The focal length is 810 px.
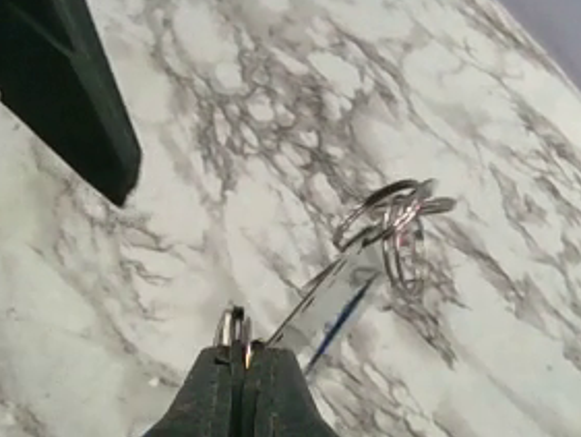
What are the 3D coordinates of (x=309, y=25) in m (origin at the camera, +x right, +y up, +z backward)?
(0.017, 0.177, -0.759)

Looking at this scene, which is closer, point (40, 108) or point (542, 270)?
point (40, 108)

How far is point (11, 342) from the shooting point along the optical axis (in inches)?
19.01

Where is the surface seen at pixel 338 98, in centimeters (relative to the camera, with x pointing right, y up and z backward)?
(4.1, 10.3, -70.6)

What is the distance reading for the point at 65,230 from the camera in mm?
543

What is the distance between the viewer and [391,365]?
0.553 m

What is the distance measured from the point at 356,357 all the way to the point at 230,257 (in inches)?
4.39

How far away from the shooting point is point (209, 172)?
2.009ft

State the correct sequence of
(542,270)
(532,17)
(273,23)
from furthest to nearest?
1. (532,17)
2. (273,23)
3. (542,270)

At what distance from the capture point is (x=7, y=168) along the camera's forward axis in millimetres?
560

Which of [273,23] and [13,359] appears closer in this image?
[13,359]

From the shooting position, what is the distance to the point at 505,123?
2.481 ft

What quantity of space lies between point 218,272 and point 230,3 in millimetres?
296

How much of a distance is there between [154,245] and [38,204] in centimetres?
8.2

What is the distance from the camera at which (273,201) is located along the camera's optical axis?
61.3 cm

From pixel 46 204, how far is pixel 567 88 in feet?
1.756

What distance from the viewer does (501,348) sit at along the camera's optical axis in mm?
591
